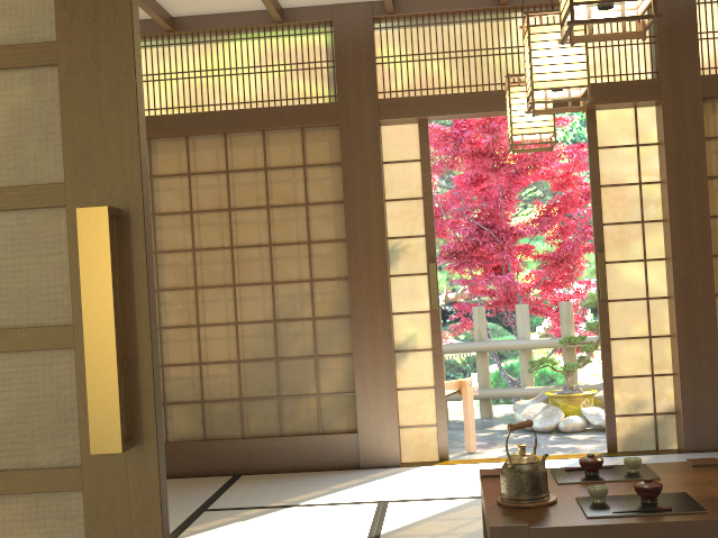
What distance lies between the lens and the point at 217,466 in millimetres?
6505

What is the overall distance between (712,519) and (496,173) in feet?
20.1

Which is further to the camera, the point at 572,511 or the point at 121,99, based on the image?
the point at 572,511

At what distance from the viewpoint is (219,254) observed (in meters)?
6.57

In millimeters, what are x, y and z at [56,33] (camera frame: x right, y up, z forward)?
(-382, 298, 1270)

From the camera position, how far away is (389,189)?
6.58 metres

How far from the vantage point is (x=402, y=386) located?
21.5 feet

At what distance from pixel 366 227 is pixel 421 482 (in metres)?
1.65

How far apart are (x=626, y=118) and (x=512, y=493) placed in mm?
3594

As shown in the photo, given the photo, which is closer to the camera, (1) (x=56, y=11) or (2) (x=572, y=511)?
(1) (x=56, y=11)

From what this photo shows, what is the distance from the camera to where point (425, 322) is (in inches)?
258

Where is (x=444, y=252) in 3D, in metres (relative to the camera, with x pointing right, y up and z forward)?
(0.83, 0.16, 9.61)

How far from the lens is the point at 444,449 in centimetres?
652

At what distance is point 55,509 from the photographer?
1273 millimetres

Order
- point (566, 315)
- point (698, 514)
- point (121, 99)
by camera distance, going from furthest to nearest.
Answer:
1. point (566, 315)
2. point (698, 514)
3. point (121, 99)

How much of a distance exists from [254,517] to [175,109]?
282 centimetres

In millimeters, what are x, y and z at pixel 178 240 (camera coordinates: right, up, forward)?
(-1190, 185, 6594)

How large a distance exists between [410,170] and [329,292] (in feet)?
3.18

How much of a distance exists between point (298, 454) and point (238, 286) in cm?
116

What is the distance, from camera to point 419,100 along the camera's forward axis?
6378mm

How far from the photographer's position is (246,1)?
6269mm

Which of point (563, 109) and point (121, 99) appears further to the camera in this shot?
point (563, 109)

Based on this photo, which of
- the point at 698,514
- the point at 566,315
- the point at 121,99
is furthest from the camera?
the point at 566,315
